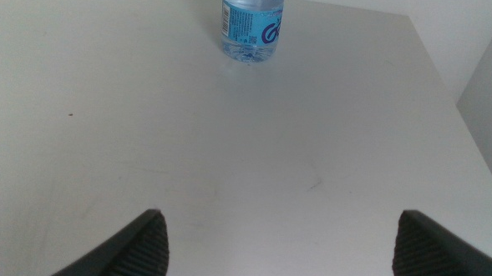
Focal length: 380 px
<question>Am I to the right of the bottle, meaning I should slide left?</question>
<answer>yes</answer>
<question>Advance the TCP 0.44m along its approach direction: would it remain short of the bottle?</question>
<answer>no</answer>
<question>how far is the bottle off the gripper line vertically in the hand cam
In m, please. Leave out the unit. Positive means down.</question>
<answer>-0.068</answer>
